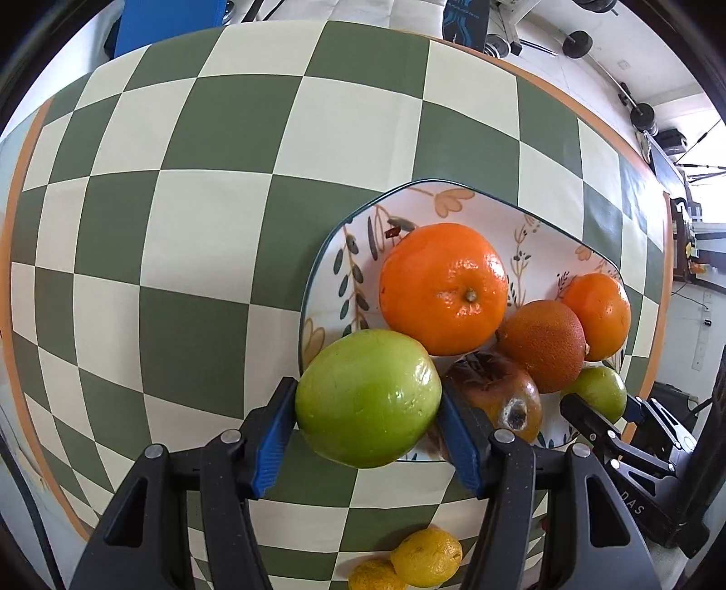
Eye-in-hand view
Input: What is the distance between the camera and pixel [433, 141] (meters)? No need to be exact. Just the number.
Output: 0.15
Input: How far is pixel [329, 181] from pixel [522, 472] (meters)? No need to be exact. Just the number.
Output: 0.16
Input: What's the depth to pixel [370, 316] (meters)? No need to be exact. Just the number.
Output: 0.15
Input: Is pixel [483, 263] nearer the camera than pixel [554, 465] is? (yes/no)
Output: No
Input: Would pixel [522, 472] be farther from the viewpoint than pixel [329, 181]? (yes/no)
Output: No
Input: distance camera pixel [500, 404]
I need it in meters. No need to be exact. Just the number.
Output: 0.10
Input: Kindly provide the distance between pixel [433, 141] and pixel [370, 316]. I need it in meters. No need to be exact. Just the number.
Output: 0.12
